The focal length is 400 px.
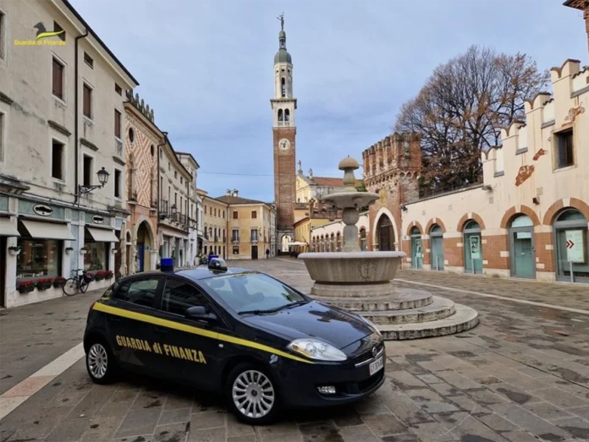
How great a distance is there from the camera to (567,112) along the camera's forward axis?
627 inches

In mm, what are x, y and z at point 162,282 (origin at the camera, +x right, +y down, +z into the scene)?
(-1598, 745, 4773)

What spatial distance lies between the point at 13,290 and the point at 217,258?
10.2 meters

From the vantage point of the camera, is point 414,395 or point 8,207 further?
point 8,207

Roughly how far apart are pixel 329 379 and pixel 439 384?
6.22 ft

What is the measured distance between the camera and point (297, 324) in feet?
13.4

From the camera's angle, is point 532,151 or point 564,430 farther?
point 532,151

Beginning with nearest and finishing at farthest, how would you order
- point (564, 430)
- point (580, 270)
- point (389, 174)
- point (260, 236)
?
point (564, 430), point (580, 270), point (389, 174), point (260, 236)

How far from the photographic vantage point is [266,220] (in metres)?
71.9

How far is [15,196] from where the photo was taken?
11.8m

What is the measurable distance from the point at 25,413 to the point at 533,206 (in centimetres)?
1902

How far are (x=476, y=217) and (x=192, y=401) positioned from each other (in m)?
20.1

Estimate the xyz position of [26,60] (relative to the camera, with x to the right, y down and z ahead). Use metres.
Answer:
(-8.80, -5.28, 12.99)

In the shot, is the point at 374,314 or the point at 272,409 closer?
the point at 272,409

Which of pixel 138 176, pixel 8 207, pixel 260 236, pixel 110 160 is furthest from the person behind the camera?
pixel 260 236

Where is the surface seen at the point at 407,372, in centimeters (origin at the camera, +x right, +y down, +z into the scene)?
(150, 201, 526)

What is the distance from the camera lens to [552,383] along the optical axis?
4742mm

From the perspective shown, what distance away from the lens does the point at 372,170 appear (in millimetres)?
34125

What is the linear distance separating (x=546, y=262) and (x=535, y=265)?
71 cm

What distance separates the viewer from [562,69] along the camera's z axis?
52.9ft

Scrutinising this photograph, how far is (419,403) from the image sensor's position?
4.20 m

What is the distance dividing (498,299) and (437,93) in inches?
959

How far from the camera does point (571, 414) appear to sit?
3.86 m
